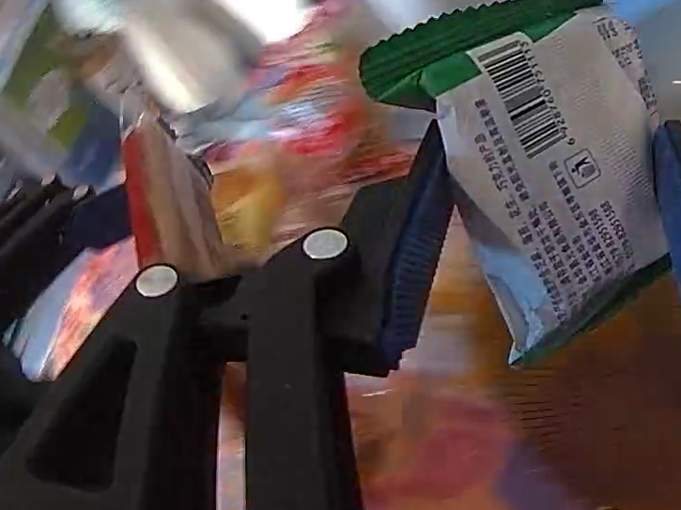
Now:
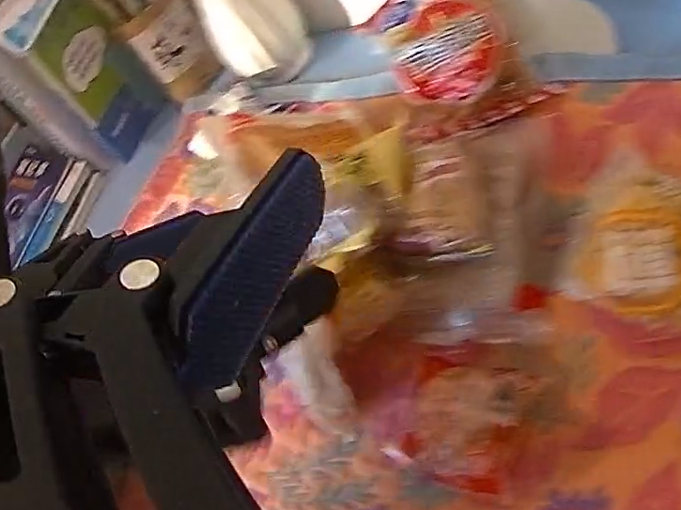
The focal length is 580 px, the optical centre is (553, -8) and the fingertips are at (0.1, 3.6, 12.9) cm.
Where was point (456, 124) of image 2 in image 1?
[326, 180]
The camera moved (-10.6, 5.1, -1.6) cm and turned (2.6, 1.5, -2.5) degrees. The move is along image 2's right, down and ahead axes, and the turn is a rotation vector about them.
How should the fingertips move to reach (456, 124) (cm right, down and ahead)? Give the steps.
Match in image 1: (326, 180)
Lens distortion: too large to triangulate
Depth by eye ~ 36.8 cm
Right of the camera ~ -6.3 cm
Down from the camera ~ 8.6 cm
From the fingertips = (right, down, depth) - fingertips = (-6.3, 8.6, 36.8) - (0.1, 3.6, 12.9) = (-6.4, 5.0, 23.9) cm
Would closing now pinch that exact spot? no
